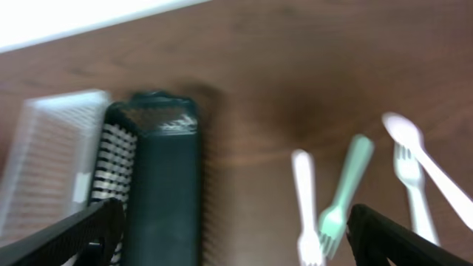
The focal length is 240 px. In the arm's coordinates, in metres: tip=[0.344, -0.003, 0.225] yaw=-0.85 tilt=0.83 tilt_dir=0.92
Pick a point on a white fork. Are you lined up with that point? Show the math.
White fork: pixel (304, 159)
Spot straight below the gripper: (272, 225)
Error right in the picture ≈ 0.048 m
Error up in the picture ≈ 0.085 m
Picture right, in the arm's axes = (cos(yaw), sin(yaw)) = (cos(-0.85), sin(-0.85)) = (0.660, -0.751)
Picture up, in the arm's axes = (-sin(yaw), cos(yaw)) = (0.751, 0.660)
Move = error right × picture right + error up × picture up = 0.048 × (0.660, -0.751) + 0.085 × (0.751, 0.660) = (0.096, 0.020) m
Target = tip + move = (0.344, -0.003) + (0.096, 0.020) = (0.440, 0.017) m
Length of the move = √(0.096² + 0.020²) = 0.098 m
Lined up (within 0.02 m)? 0.098 ≥ 0.02, so no
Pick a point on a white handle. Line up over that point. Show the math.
White handle: pixel (423, 225)
Spot straight below the gripper: (272, 225)
Error right in the picture ≈ 0.174 m
Error up in the picture ≈ 0.000 m
Picture right, in the arm's axes = (cos(yaw), sin(yaw)) = (cos(-0.85), sin(-0.85)) = (0.660, -0.751)
Picture up, in the arm's axes = (-sin(yaw), cos(yaw)) = (0.751, 0.660)
Move = error right × picture right + error up × picture up = 0.174 × (0.660, -0.751) + 0.000 × (0.751, 0.660) = (0.115, -0.131) m
Target = tip + move = (0.344, -0.003) + (0.115, -0.131) = (0.459, -0.134) m
Length of the move = √(0.115² + (-0.131)²) = 0.174 m
Lined up to begin with (within 0.02 m)? 0.174 ≥ 0.02, so no
